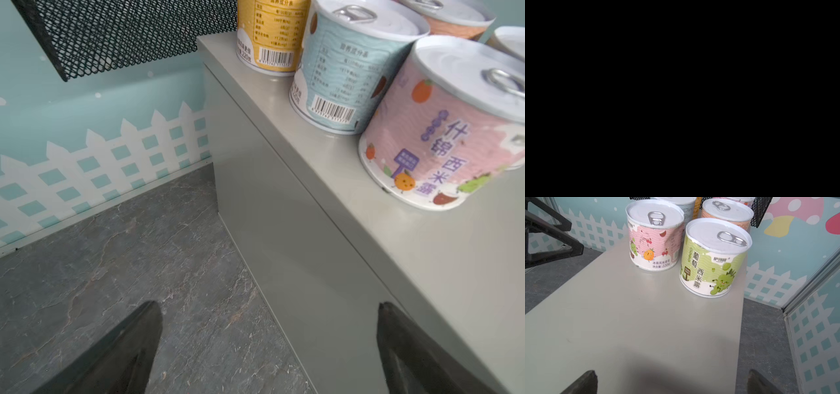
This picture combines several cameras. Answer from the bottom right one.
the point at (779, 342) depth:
598 mm.
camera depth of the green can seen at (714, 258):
158 mm.
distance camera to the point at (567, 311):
152 mm.
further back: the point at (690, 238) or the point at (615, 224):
The point at (615, 224).
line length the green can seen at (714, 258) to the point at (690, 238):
33 mm.
